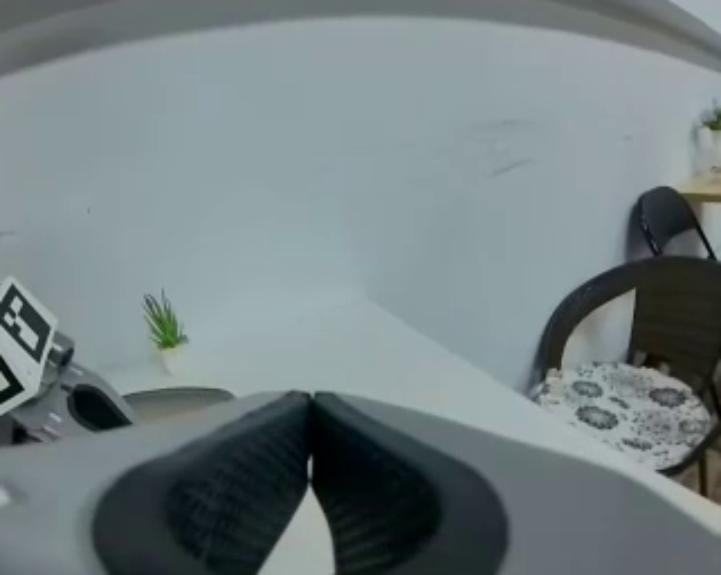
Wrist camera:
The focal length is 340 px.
(1) Quick check: how far is point <259, 99> from point <580, 407> in m?
Solution: 0.998 m.
(2) Quick check: how far is point <99, 317> from point <79, 396> in m?
Solution: 0.331 m.
(3) Quick check: how far is point <245, 142> from point <23, 250> in m?
Solution: 0.462 m.
